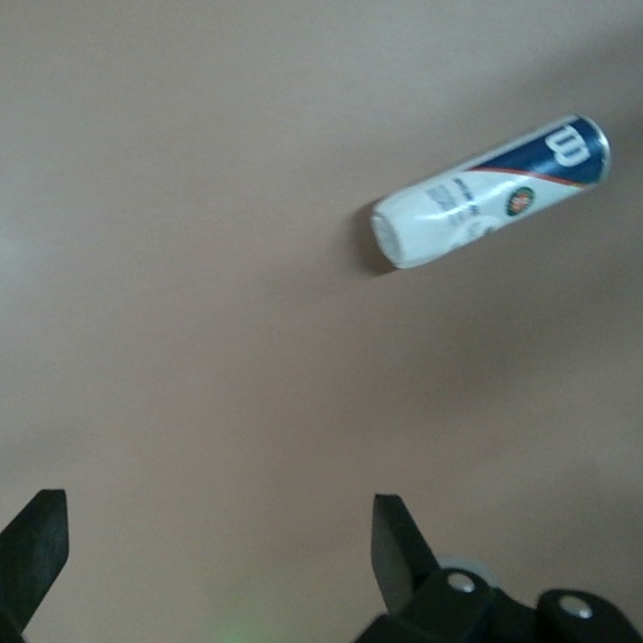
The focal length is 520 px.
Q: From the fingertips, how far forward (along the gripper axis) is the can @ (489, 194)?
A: 325 millimetres
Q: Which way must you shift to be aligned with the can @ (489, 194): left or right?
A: right
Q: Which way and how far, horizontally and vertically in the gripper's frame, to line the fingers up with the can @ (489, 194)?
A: right: 227 millimetres, up: 156 millimetres
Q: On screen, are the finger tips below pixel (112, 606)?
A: no
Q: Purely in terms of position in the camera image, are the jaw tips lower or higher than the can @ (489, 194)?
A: lower
